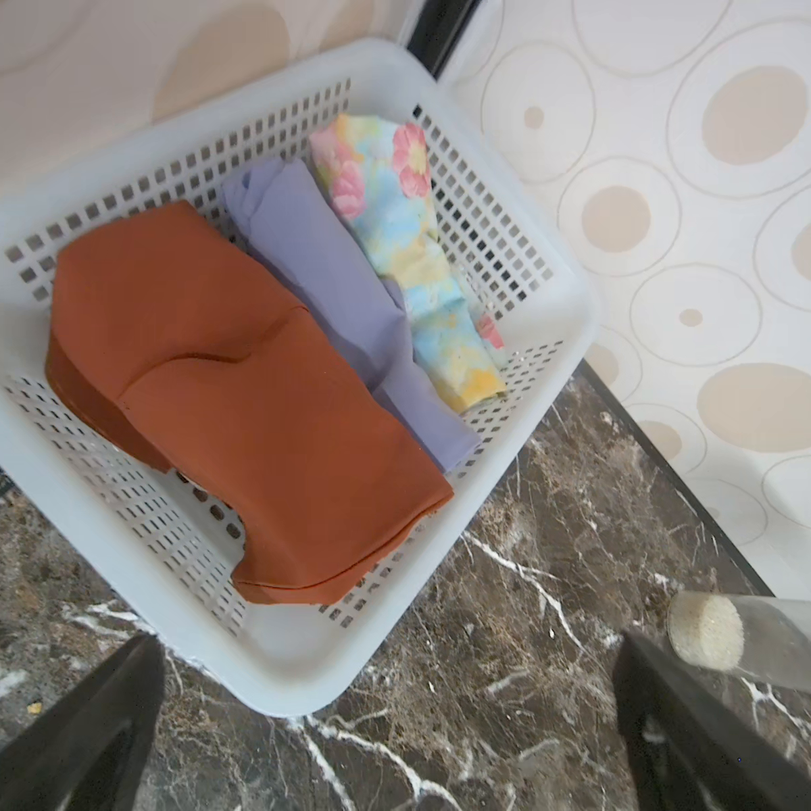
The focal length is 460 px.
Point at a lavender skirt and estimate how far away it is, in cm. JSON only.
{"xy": [334, 302], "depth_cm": 29.6}
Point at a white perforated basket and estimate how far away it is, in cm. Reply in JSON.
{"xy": [293, 674], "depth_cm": 21.3}
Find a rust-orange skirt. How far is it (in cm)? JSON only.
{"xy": [236, 392], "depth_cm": 23.1}
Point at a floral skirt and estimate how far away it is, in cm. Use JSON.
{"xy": [405, 231], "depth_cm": 33.0}
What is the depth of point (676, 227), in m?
0.385
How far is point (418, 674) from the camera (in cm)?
33.6
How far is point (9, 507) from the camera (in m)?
0.268
